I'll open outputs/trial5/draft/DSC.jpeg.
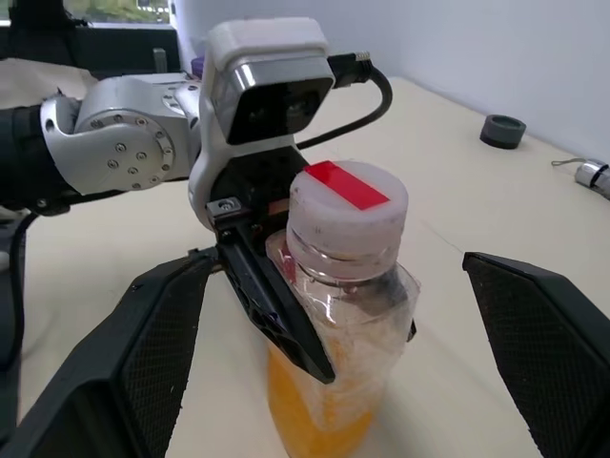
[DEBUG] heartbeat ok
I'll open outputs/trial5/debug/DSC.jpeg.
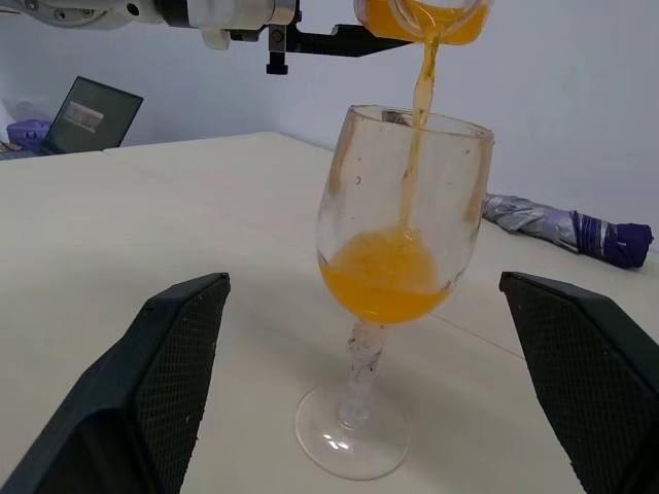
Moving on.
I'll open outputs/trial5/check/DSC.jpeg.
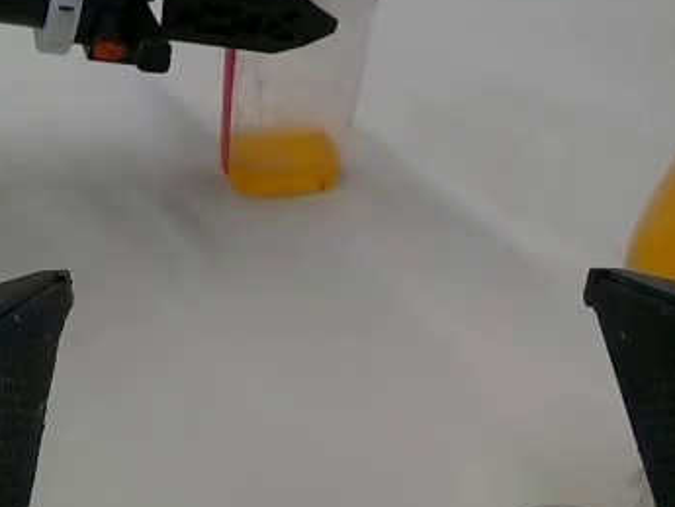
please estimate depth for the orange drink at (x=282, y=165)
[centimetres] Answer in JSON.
{"result_cm": 36.6}
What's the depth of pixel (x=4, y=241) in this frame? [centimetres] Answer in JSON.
{"result_cm": 30.8}
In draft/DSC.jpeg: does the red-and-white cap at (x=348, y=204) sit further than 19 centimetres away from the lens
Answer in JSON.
{"result": false}
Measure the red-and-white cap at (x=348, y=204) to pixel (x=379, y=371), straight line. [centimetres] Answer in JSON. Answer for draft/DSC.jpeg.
{"result_cm": 7.5}
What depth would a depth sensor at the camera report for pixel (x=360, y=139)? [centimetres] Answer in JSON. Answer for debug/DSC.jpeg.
{"result_cm": 15.8}
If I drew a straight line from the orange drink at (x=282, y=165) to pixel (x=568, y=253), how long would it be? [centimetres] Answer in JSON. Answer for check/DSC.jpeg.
{"result_cm": 13.8}
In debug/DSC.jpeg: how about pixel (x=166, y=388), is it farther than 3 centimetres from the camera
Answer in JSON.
{"result": true}
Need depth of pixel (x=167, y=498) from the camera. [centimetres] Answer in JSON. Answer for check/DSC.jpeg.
{"result_cm": 23.2}
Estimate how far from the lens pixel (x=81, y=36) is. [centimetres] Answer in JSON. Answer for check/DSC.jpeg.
{"result_cm": 28.5}
